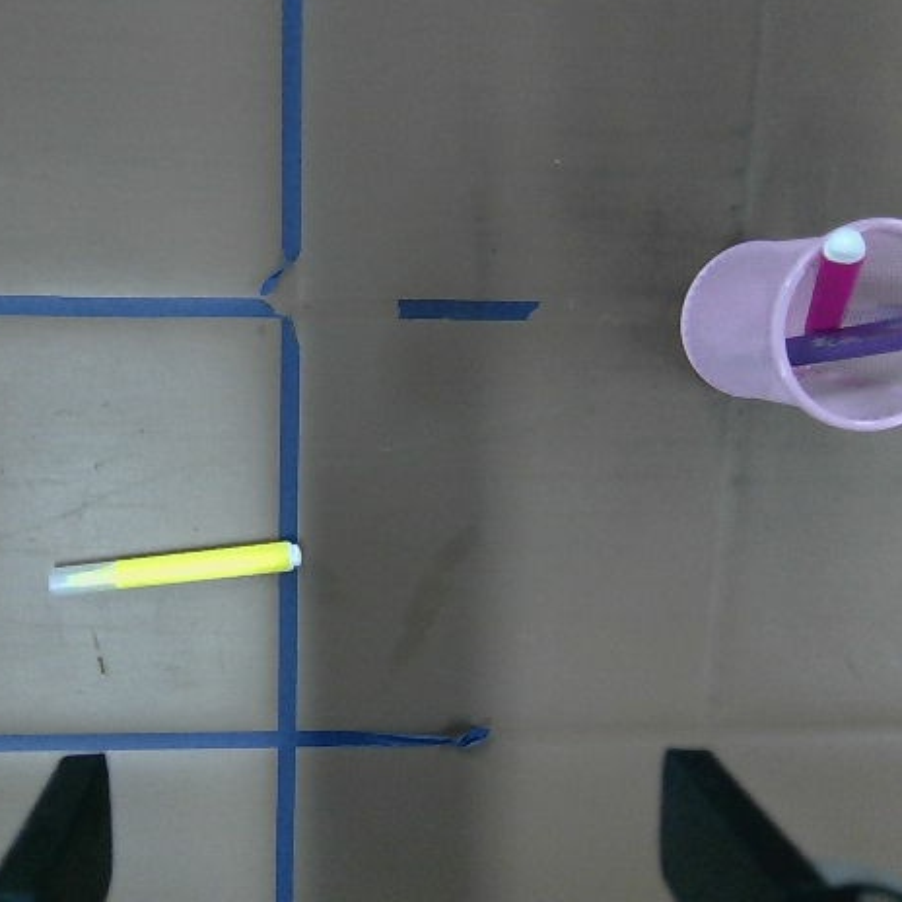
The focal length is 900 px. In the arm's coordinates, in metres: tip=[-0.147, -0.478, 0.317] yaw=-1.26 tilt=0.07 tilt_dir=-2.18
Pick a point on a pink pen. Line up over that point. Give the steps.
Pink pen: at (844, 249)
Spot straight below the gripper: (319, 453)
Gap right in the image ~ 0.205 m
Gap up in the image ~ 0.100 m
Image right, in the arm's axes = (cos(yaw), sin(yaw)) = (cos(-1.26), sin(-1.26)) = (0.306, -0.952)
Image up, in the arm's axes = (-sin(yaw), cos(yaw)) = (0.952, 0.306)
Move = gap right * image right + gap up * image up = 0.205 * (0.306, -0.952) + 0.100 * (0.952, 0.306) = (0.158, -0.165) m
New position = tip + move = (-0.147, -0.478) + (0.158, -0.165) = (0.011, -0.643) m
Length of the move = sqrt(0.158**2 + (-0.165)**2) = 0.228 m
Lined up before the move (within 0.02 m)? 0.228 >= 0.02, so no
